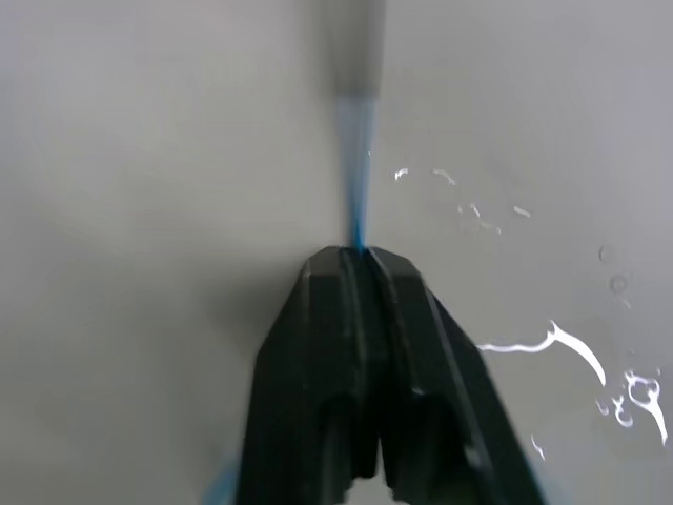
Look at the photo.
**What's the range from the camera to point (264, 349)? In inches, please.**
Estimated at 2.5 inches.

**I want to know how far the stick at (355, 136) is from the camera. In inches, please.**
3.8 inches, roughly.

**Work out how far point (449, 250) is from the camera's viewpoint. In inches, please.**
Close to 4.0 inches.

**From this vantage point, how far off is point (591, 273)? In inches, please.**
Around 4.2 inches.

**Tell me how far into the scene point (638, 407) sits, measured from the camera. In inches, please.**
I'd say 4.3 inches.

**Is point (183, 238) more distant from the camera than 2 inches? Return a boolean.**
True

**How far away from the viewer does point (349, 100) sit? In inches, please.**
3.7 inches or so.

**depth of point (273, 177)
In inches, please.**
Approximately 3.7 inches.

